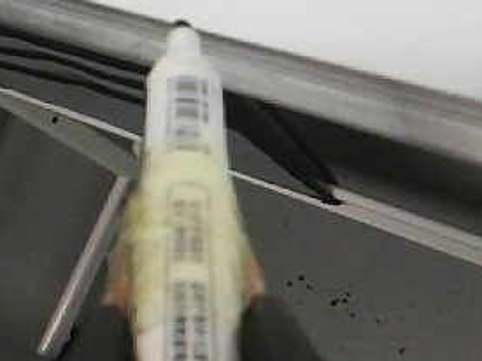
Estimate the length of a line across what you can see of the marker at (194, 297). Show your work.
True span ≈ 2.0 cm
Edge pixels: (106, 297), (253, 297)
Apparent span = 253 − 106 = 147 px
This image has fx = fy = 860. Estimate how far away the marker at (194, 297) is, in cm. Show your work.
Depth = focal length × true span / apparent span = 860 × 2.0 / 147 = 11.7 cm
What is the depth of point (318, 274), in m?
1.098
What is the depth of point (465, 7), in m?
0.225
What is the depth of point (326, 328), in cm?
107.0
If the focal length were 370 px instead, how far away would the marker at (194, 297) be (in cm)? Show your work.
Depth = focal length × true span / apparent span = 370 × 2.0 / 147 = 5.0 cm
